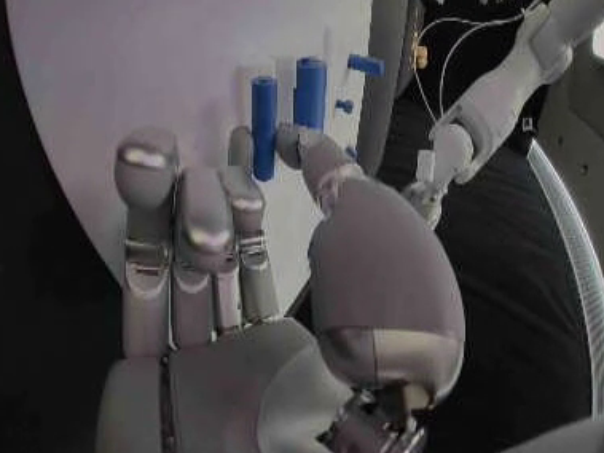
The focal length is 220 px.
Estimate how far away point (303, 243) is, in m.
0.317
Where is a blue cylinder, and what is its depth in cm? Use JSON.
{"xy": [311, 74], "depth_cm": 14.8}
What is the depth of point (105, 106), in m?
0.075
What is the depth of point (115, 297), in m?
0.106
